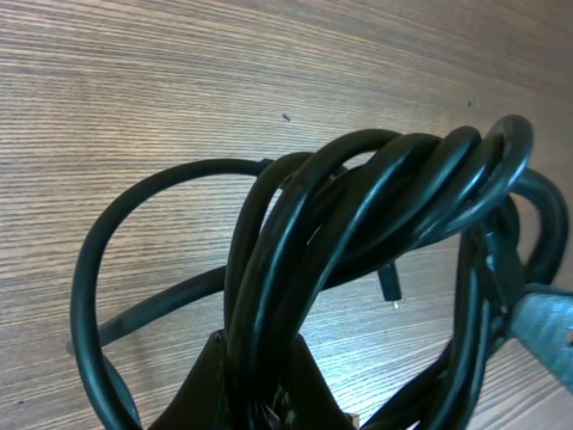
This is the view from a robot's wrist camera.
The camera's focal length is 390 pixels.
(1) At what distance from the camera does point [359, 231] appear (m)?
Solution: 0.084
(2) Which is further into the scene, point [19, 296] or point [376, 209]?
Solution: point [19, 296]
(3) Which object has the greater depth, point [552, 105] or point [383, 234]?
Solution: point [552, 105]
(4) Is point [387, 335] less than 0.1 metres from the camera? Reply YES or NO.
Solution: NO
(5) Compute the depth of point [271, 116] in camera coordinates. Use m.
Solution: 0.260
